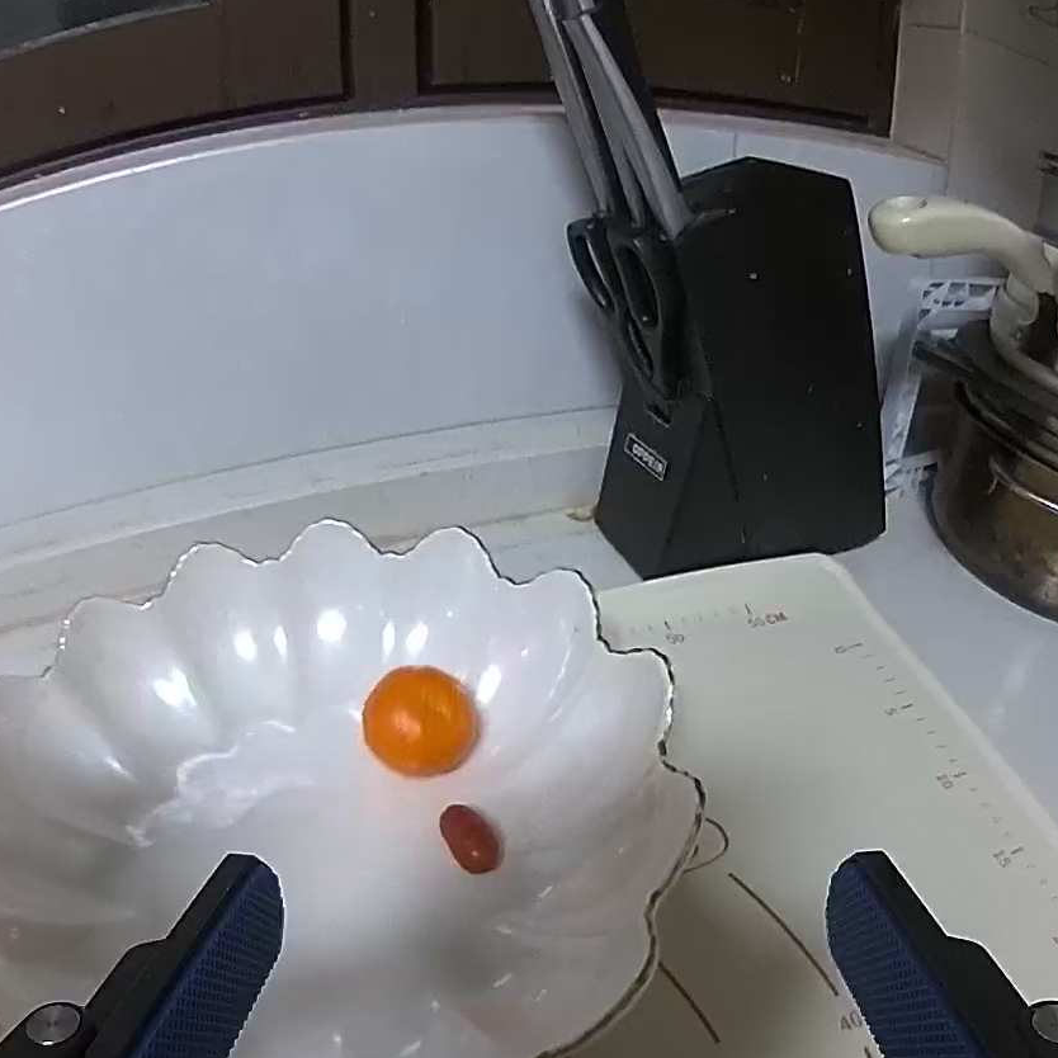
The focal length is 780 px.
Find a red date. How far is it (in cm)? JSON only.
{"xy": [467, 834], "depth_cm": 28.7}
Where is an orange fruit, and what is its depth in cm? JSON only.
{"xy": [417, 719], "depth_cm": 31.2}
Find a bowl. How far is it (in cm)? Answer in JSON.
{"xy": [185, 731], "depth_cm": 33.1}
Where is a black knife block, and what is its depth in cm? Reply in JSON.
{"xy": [764, 456], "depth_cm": 39.8}
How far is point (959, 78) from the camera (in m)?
0.395
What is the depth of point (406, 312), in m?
0.406
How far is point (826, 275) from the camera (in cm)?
33.8
